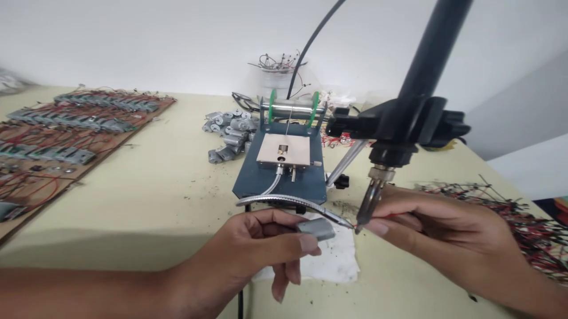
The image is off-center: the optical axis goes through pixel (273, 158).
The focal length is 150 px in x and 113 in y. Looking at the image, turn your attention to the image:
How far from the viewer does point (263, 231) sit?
16.5 centimetres

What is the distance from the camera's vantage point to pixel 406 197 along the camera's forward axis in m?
0.12

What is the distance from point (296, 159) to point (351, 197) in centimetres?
14.4

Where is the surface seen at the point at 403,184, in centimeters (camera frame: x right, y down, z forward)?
(22.9, 6.2, 25.7)

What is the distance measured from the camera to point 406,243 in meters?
0.11

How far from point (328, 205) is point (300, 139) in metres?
0.15

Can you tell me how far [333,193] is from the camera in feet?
0.79

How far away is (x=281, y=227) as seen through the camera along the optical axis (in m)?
0.17

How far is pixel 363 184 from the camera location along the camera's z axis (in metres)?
0.26

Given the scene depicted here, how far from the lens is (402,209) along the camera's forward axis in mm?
119

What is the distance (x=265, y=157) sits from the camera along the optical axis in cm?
17.7

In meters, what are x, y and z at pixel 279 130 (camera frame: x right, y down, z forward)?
(0.009, -0.062, 0.246)

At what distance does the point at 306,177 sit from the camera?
187 millimetres

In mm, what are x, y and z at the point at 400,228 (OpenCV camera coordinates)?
(99, 73, 113)
